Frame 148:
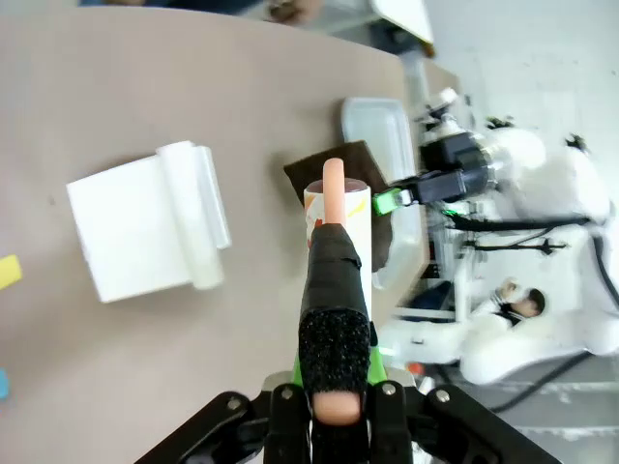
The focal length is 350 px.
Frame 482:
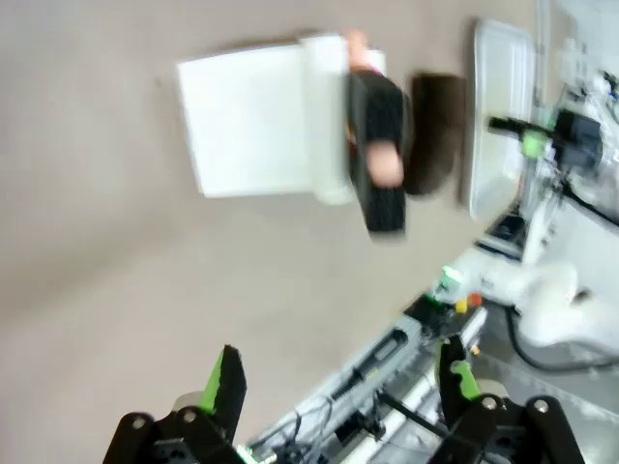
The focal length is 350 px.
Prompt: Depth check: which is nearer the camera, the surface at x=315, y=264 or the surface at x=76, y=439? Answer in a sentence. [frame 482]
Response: It looks like the surface at x=76, y=439 is nearer.

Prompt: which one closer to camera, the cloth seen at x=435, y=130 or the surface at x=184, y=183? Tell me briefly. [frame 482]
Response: The surface at x=184, y=183, it seems.

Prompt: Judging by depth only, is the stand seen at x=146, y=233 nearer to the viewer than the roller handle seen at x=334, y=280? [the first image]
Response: No

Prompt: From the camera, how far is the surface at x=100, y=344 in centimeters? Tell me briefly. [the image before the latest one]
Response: Approximately 25.3 cm.

